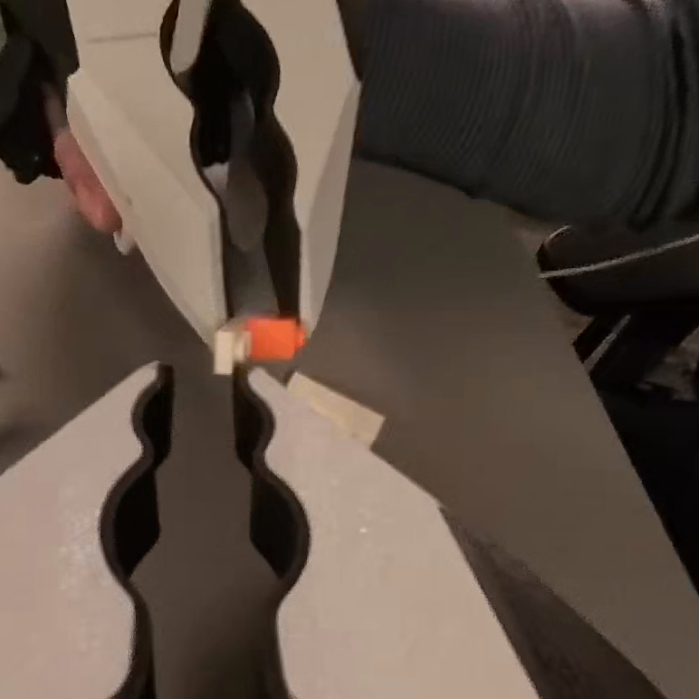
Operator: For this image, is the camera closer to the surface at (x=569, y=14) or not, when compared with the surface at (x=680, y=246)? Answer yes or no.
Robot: Yes
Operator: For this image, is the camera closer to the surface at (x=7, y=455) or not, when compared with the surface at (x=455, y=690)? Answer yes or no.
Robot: No
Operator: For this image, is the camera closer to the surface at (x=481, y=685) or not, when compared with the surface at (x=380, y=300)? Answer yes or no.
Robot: Yes
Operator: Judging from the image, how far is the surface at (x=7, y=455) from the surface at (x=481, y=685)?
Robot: 6.1 inches
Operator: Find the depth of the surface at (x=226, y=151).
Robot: 9.0 inches
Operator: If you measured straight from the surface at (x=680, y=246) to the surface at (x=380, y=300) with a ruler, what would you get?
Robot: 13.2 inches
